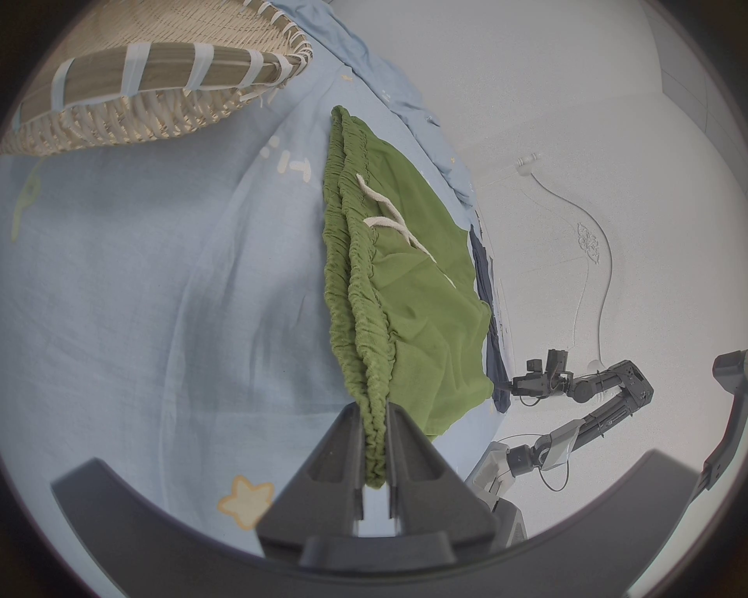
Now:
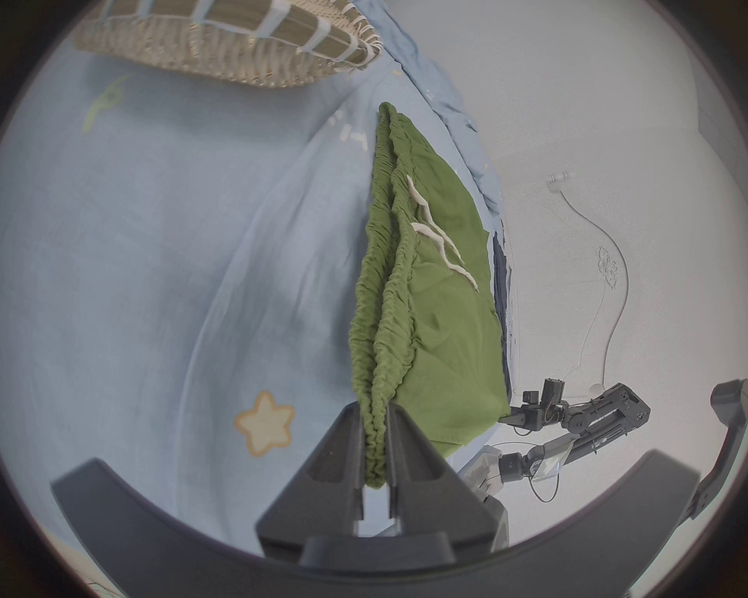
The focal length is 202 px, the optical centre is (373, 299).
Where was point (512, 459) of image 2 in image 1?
[520, 452]
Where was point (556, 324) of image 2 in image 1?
[545, 307]
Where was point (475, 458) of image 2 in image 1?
[484, 457]
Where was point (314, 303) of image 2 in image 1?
[271, 377]
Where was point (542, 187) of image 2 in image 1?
[512, 172]
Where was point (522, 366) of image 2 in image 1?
[516, 353]
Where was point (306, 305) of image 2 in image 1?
[261, 383]
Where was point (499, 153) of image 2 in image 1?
[465, 143]
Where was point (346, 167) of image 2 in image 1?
[288, 204]
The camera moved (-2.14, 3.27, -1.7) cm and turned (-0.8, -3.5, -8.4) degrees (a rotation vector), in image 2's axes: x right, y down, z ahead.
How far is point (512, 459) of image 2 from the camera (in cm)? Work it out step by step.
In image 1: (520, 452)
Lens distortion: too large to triangulate
Estimated depth ≈ 39.5 cm
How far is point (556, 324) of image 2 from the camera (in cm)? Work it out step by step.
In image 1: (545, 307)
Lens distortion: too large to triangulate
Estimated depth ≈ 75.0 cm
